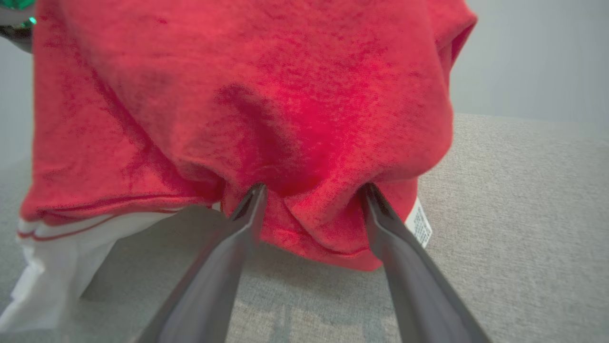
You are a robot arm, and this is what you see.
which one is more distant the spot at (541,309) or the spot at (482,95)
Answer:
spot at (482,95)
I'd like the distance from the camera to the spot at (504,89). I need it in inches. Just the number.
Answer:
21.8
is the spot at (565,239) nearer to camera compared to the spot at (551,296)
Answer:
no
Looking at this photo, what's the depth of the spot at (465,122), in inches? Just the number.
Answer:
12.0
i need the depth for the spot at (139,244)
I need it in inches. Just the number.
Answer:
7.6
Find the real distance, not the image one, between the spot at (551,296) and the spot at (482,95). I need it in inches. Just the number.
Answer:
23.7
